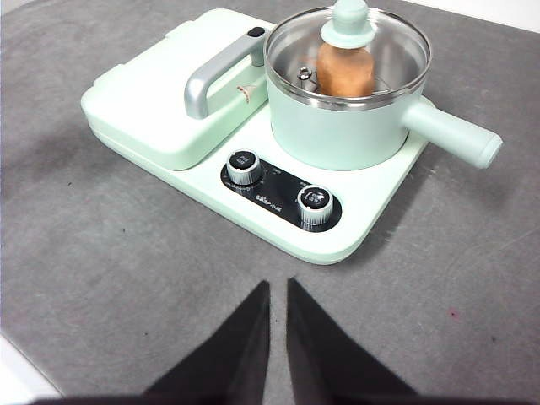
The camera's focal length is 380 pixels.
The segment joining the spot at [153, 323] and the grey worktop at pixel [110, 254] has a length of 9.6 centimetres.
Between the steamer at pixel [341, 126] and the spot at [99, 99], the distance is 27.2 centimetres.
Seen from the camera, the steamer at pixel [341, 126] lies at a depth of 34.1 centimetres.
From the lens, the grey worktop at pixel [110, 254] is about 40.4 centimetres away.
